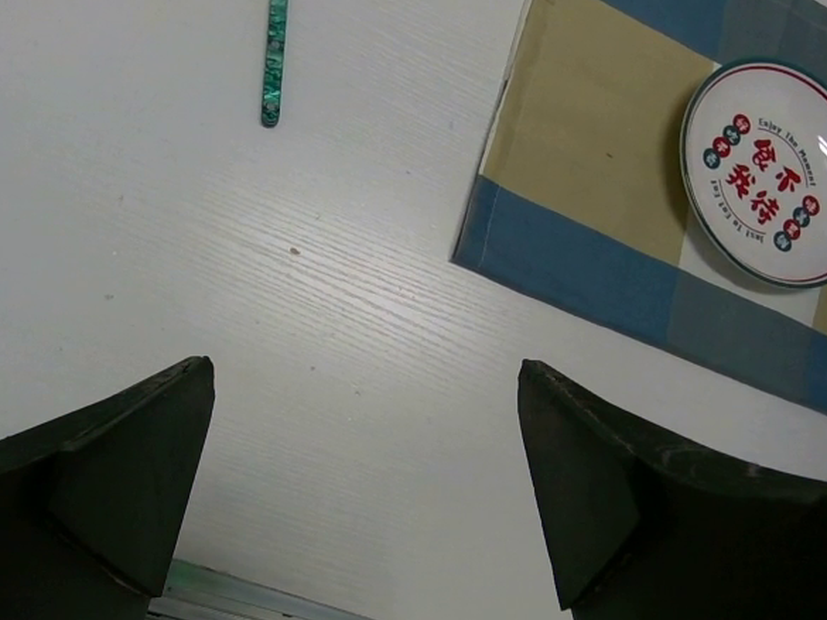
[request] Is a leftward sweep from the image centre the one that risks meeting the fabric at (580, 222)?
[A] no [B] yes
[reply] A
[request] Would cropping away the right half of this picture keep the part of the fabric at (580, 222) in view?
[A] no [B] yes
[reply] A
